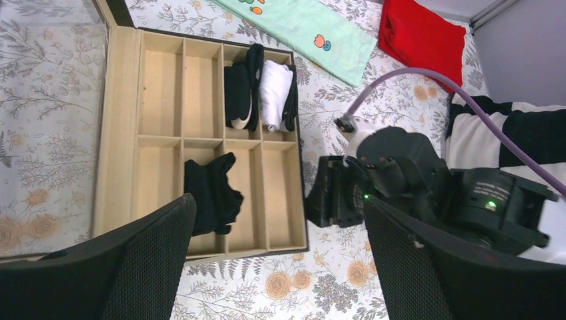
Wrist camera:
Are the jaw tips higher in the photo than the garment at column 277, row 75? no
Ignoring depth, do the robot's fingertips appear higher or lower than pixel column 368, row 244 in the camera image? higher
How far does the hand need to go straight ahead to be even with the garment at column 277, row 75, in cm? 31.0
